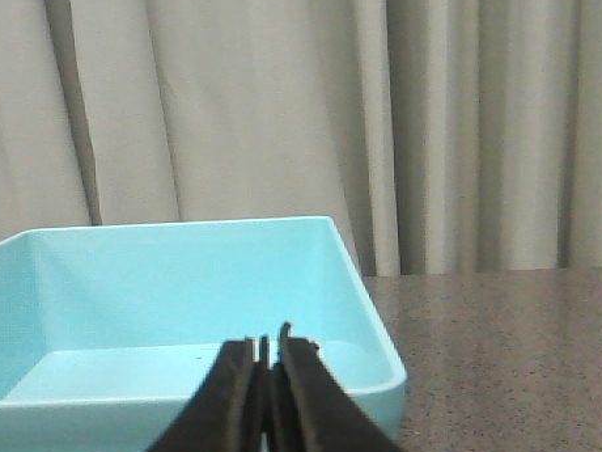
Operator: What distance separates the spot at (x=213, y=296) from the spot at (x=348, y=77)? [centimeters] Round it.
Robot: I'd say 32 cm.
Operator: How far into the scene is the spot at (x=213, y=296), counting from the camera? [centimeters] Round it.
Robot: Depth: 50 cm.
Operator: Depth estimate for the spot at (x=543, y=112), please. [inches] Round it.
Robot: Approximately 28 in.
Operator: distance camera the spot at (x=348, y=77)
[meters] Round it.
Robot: Somewhere near 0.70 m.
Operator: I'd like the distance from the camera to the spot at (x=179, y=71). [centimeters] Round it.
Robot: It's about 70 cm away.
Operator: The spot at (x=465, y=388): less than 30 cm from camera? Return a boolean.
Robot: False
